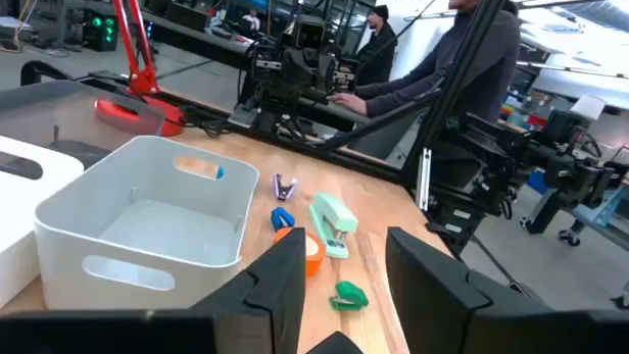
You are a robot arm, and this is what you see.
### Range to pixel (348, 331) (centimeters)? A rough figure will do. Spell it out.
thirty-two centimetres

### Range to pixel (132, 155) (centimeters)? A rough figure will do. Spell it out.
thirty-four centimetres

### Range to pixel (589, 243) (centimeters)? A rough figure will do. Spell it out.
three hundred eighty-two centimetres

### Range to pixel (222, 45) (centimeters)? A rough figure will do. Spell it out.
ninety-seven centimetres

### Range to pixel (176, 234) (centimeters)? A rough figure will do. Spell it out.
thirty-six centimetres

### Range to pixel (535, 247) (centimeters)? A rough figure will do. Spell it out.
three hundred fifteen centimetres

### How far is pixel (602, 283) from pixel (132, 155) (centimeters)? A rough figure will do. Spell it out.
three hundred eighty-four centimetres

### how about pixel (602, 283), is it farther than 400 centimetres from the camera
no

